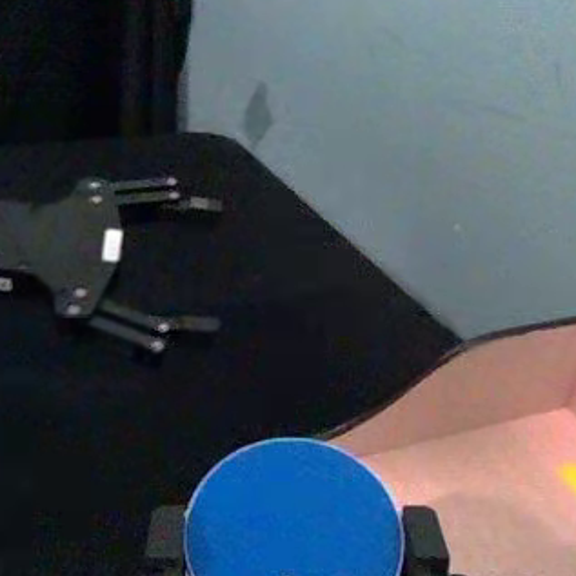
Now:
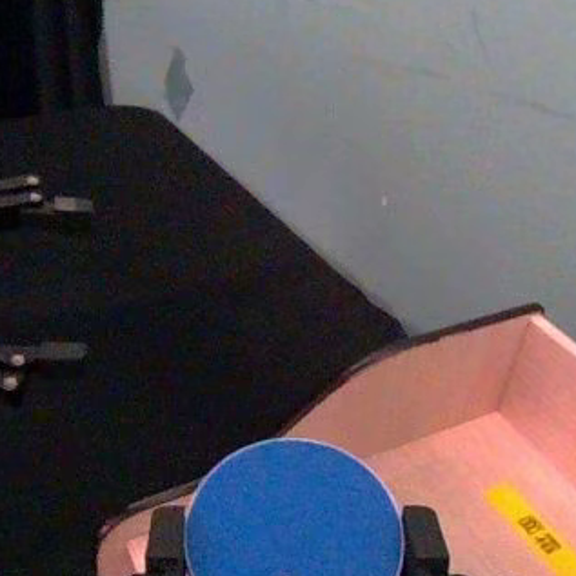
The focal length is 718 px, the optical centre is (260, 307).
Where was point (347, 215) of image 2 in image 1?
[419, 239]
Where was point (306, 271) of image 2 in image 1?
[376, 289]
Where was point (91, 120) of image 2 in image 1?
[175, 144]
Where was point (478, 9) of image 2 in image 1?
[559, 60]
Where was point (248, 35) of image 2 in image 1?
[333, 73]
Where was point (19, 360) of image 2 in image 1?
[163, 328]
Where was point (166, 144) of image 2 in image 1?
[244, 169]
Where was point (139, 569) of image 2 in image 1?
hidden
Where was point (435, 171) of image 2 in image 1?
[508, 201]
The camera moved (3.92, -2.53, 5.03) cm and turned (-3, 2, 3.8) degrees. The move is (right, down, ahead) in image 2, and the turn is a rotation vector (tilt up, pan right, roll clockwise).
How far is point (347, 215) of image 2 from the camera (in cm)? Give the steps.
In image 1: (419, 239)
Lens distortion: small
Corrected for the turn = (419, 239) rotated by (3, -2, -3.8) degrees = (388, 192)
Disparity in x = 388 − 347 = 41 px
Pixels from centre = 388 − 260 = 128 px
Depth = (focal length × move right − pixels from centre × move ahead) / disparity = (718 × 3.92 − 128 × 5.03) / 41 = (2814.56 − 643.84) / 41 = 2170.72 / 41 = 52.9 cm
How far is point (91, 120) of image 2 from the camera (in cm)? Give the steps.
In image 1: (175, 144)
Lens distortion: small
Corrected for the turn = (175, 144) rotated by (3, -2, -3.8) degrees = (136, 110)
Disparity in x = 136 − 91 = 45 px
Pixels from centre = 136 − 260 = -124 px
Depth = (focal length × move right − pixels from centre × move ahead) / disparity = (718 × 3.92 − (-124) × 5.03) / 45 = (2814.56 − (-623.72)) / 45 = 3438.28 / 45 = 76.4 cm
